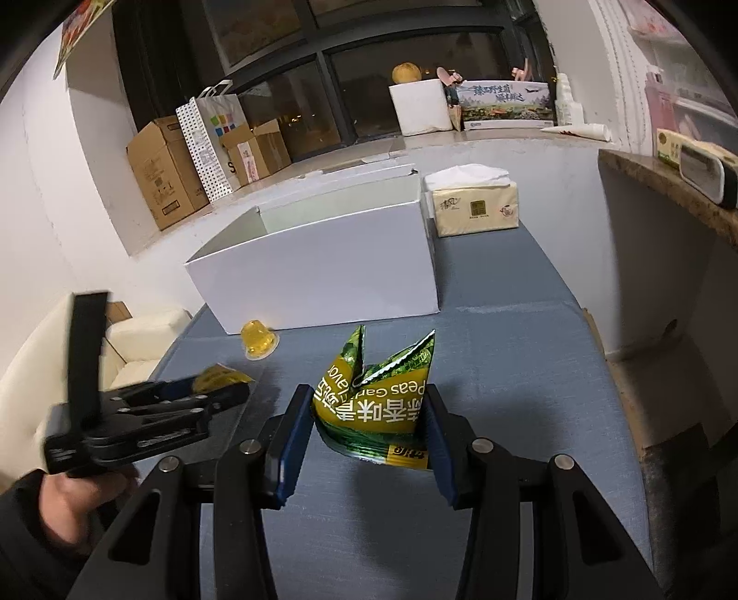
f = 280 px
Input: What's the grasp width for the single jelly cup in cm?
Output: about 4.5 centimeters
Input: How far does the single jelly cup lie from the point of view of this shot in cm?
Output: about 30.6 centimeters
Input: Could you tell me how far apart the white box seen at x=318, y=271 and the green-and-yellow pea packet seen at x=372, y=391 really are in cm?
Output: about 19.0 centimeters
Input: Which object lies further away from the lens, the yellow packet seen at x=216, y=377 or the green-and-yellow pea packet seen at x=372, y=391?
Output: the yellow packet
